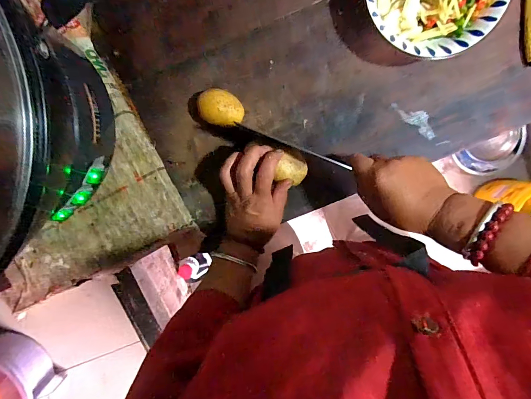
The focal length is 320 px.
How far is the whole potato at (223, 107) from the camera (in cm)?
44.7
